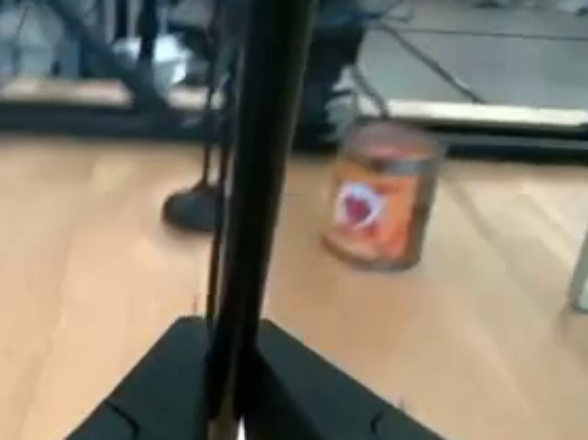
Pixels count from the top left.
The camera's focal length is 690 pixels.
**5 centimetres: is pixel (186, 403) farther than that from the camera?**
Yes

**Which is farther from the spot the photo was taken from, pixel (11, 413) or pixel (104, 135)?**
Pixel (104, 135)

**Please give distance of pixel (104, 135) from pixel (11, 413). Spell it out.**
Forty centimetres

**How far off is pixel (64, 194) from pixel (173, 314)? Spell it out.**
Nineteen centimetres

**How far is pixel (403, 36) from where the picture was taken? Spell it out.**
Four hundred seventy-two centimetres

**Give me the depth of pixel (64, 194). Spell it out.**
Fifty-seven centimetres

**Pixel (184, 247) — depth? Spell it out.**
Fifty-two centimetres

